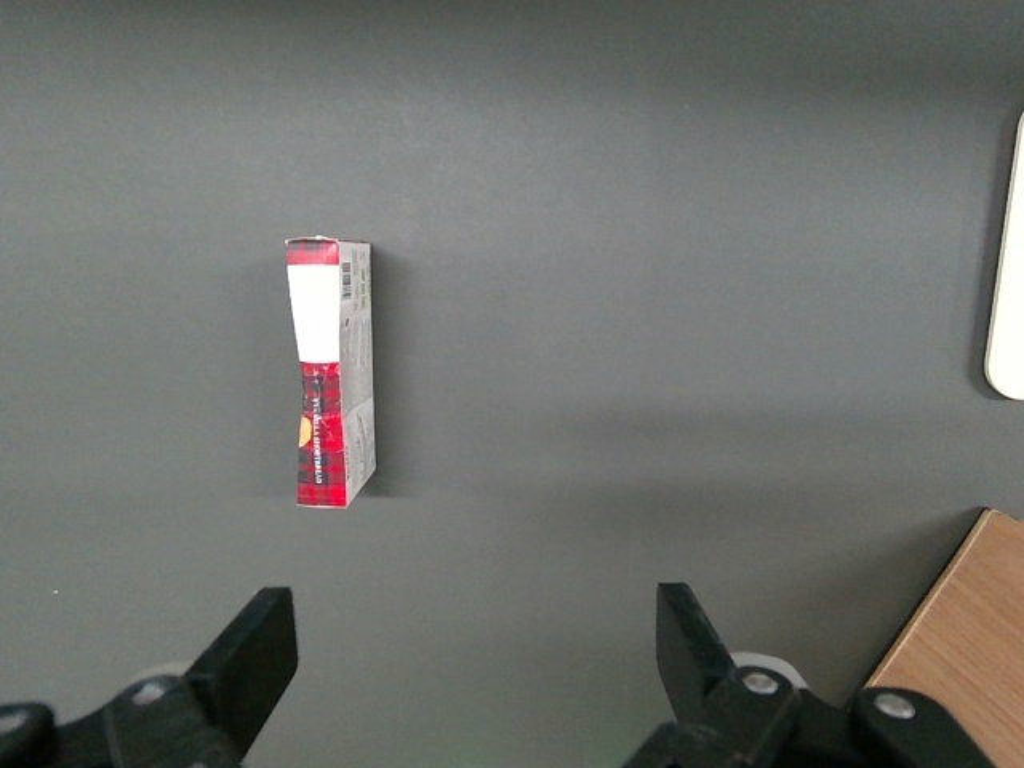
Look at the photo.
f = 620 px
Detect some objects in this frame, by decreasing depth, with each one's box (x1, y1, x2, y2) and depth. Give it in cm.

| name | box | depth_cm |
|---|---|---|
| brown wooden board | [867, 509, 1024, 768] | 54.0 |
| red and white box | [286, 237, 376, 509] | 44.3 |

